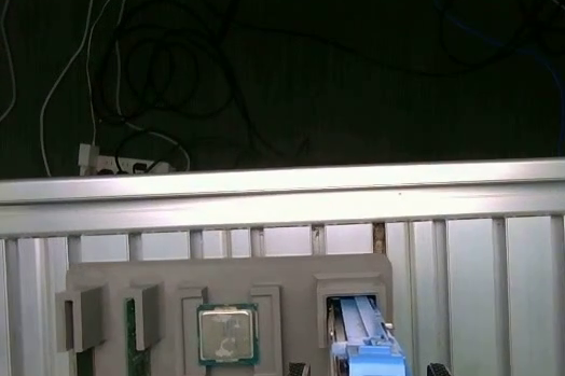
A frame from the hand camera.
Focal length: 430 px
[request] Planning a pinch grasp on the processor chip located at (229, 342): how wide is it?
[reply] 3.4 centimetres
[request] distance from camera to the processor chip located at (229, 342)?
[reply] 26.0 centimetres
